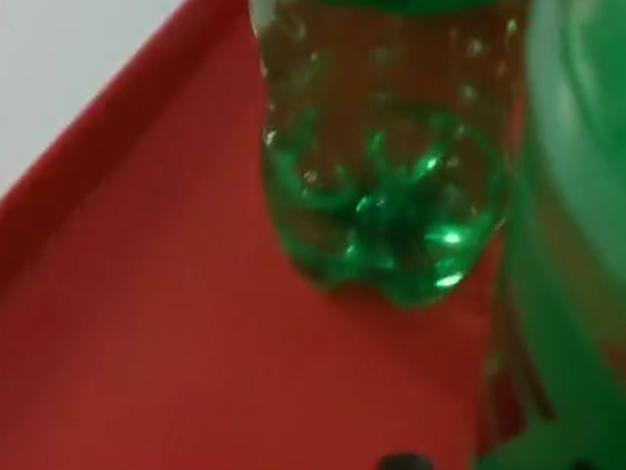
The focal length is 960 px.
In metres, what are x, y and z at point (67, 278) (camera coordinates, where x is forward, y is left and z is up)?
(0.253, 0.063, -0.011)

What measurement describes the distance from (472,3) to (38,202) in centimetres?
13.8

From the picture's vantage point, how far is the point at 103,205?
267mm

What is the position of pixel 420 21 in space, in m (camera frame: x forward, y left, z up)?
(0.168, -0.019, 0.037)

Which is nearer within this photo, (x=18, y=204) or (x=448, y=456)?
(x=448, y=456)

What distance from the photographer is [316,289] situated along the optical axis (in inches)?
9.82

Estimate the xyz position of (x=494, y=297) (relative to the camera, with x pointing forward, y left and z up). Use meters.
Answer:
(0.247, -0.047, -0.016)

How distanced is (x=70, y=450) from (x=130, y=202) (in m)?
0.075

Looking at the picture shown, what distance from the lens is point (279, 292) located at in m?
0.249

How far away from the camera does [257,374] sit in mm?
233

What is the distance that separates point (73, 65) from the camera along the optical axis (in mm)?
310

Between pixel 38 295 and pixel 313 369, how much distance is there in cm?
7.2

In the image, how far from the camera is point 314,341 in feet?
0.785

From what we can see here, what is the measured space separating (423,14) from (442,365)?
97 mm

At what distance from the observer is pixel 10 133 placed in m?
0.290

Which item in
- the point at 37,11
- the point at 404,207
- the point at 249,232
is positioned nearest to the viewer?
the point at 404,207

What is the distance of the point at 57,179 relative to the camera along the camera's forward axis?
26.3 cm

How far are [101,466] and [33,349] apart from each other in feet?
0.123

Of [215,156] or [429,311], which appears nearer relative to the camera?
[429,311]

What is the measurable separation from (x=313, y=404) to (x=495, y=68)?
0.091 metres

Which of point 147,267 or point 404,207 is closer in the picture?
point 404,207

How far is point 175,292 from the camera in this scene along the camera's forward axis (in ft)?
0.819

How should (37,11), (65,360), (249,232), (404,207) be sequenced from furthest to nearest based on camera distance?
(37,11) → (249,232) → (65,360) → (404,207)
